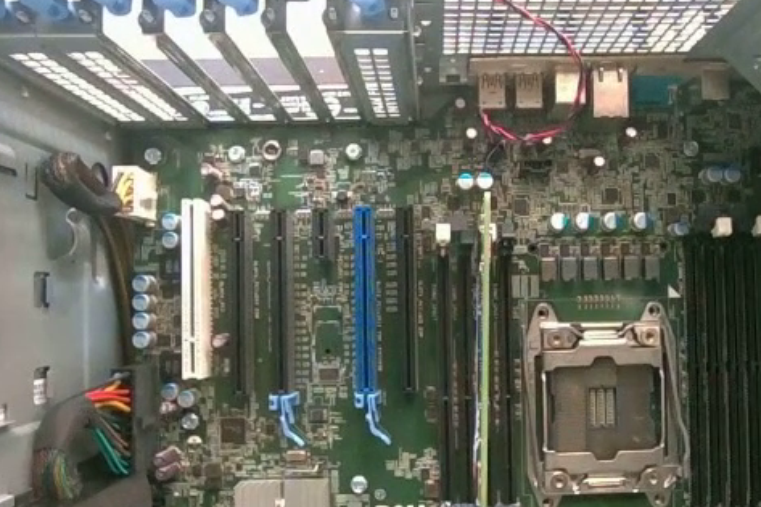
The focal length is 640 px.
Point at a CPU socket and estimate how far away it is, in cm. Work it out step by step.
Position in the image: (604, 414)
Endpoints: (601, 322), (606, 493)
Size in pixels = sqrt((606 - 601)**2 + (493 - 322)**2) = 171 px
True size ~ 8.5 cm
Depth = focal length * true size / size in pixels = 640 * 8.5 / 171 = 31.8 cm
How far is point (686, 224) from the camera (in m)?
0.322
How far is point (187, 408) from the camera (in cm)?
31.6
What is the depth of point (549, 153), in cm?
32.5
